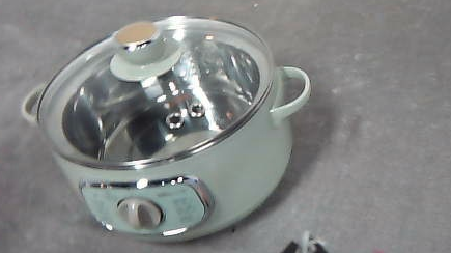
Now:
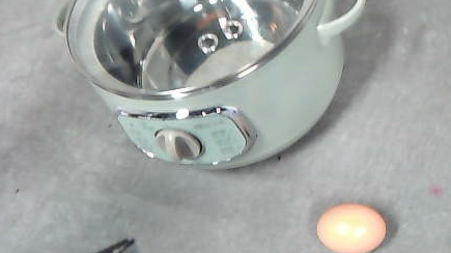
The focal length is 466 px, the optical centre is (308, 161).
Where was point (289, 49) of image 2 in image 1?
[246, 127]
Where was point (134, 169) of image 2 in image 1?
[87, 247]
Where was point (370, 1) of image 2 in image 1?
[313, 97]
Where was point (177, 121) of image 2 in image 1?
[141, 190]
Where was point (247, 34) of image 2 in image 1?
[204, 124]
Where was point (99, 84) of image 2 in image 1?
[66, 157]
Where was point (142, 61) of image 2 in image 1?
[105, 142]
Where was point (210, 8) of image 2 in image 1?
[173, 99]
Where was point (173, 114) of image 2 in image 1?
[134, 184]
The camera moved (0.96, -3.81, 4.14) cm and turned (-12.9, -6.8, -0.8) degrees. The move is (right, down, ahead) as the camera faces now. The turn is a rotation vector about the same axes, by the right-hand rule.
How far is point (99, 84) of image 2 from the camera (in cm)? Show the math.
In image 1: (66, 157)
Lens distortion: small
Corrected for the turn = (66, 157) rotated by (12.9, 6.8, 0.8) degrees = (128, 50)
Disparity in y = 50 - 84 = -34 px
Pixels from centre = 50 - 161 = -111 px
Depth = (focal length × move down - pixels from centre × move ahead) / disparity = (466 × (-3.81) - (-111) × 4.14) / (-34) = (-1775.46 - (-459.54)) / (-34) = -1315.92 / (-34) = 38.7 cm
